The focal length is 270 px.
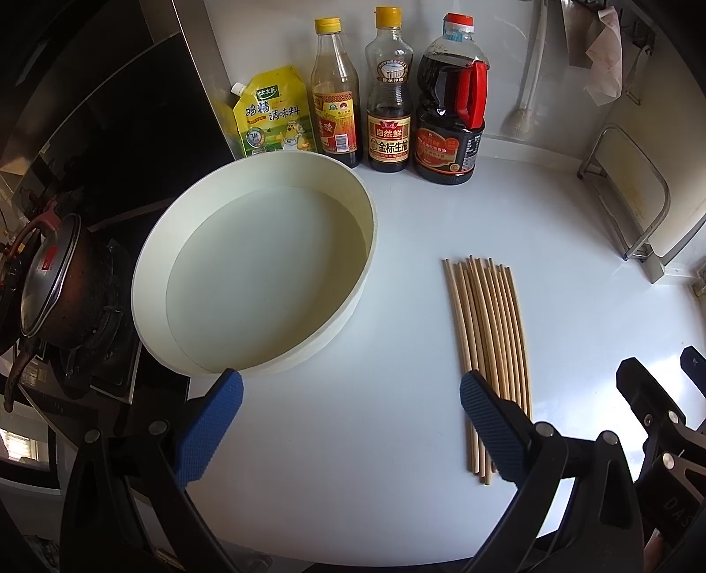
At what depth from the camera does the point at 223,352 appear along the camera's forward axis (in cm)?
25.4

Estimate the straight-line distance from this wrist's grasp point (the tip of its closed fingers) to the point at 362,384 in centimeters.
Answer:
13.6

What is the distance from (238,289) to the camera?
0.288m

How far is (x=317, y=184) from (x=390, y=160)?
0.395 ft

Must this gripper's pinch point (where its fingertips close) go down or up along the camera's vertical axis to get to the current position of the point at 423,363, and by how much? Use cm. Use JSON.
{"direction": "down", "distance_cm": 3.5}

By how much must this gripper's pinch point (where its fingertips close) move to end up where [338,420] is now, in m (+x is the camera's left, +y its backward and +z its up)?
(0.014, -0.109, -0.086)

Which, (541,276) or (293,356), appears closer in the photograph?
(293,356)

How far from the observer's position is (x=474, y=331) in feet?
0.877

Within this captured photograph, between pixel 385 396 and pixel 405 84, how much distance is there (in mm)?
372

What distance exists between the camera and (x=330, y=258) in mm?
296

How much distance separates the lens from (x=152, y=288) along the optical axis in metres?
0.270

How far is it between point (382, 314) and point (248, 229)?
203 millimetres

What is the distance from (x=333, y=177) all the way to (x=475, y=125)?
20.0cm

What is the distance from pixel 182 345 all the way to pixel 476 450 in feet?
1.083

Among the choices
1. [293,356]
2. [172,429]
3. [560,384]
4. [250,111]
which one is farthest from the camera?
[250,111]

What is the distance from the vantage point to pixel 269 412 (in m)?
0.246

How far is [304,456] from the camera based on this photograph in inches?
8.83

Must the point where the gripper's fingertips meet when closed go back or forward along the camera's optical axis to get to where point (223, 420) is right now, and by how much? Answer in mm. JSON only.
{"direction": "back", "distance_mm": 45}

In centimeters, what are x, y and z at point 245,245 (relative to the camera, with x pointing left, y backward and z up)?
(13.4, -31.6, 6.2)

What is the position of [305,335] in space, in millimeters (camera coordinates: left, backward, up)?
(45, -258, -39)

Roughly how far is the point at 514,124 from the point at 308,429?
0.540 meters

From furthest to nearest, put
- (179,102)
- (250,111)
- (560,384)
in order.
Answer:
(250,111), (179,102), (560,384)

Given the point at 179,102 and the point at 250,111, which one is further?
the point at 250,111

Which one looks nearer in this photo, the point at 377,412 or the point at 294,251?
the point at 377,412

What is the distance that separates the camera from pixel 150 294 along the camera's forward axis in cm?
26.3

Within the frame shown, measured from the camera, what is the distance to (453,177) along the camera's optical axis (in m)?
0.355

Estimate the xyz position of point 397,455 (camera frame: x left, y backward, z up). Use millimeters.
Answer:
(-43, -221, -151)
